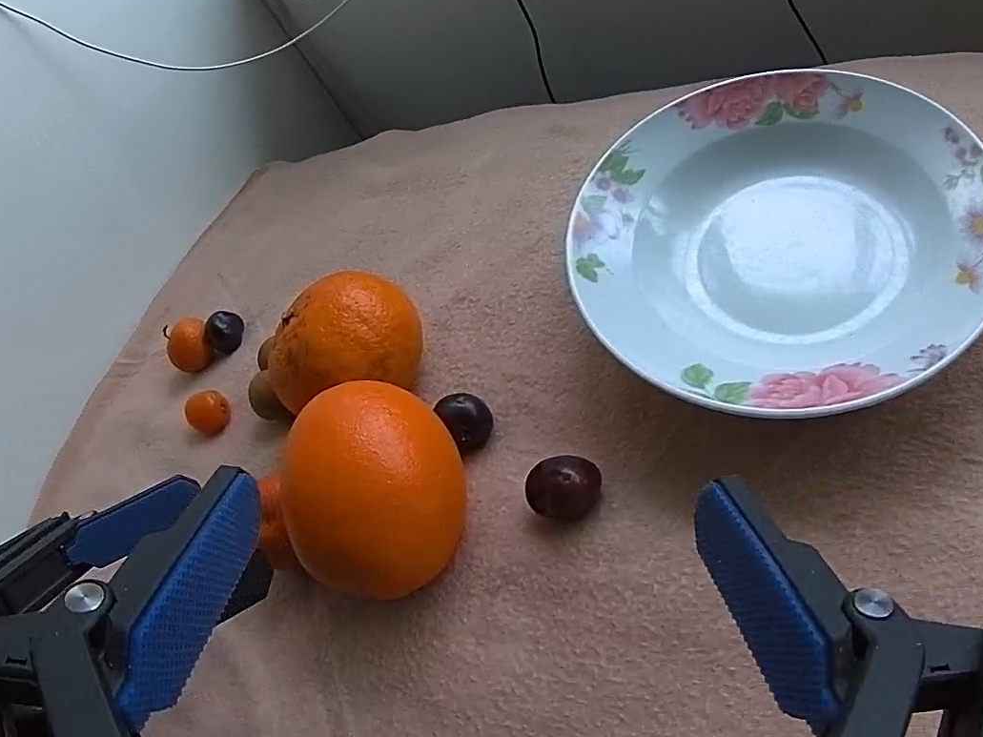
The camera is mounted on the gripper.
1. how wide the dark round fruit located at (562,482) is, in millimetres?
About 24 mm
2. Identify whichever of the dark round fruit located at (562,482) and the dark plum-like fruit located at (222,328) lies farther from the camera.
The dark plum-like fruit
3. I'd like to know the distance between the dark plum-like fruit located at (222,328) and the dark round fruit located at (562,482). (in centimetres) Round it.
About 26 cm
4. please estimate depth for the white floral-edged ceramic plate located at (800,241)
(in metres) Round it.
About 0.21 m
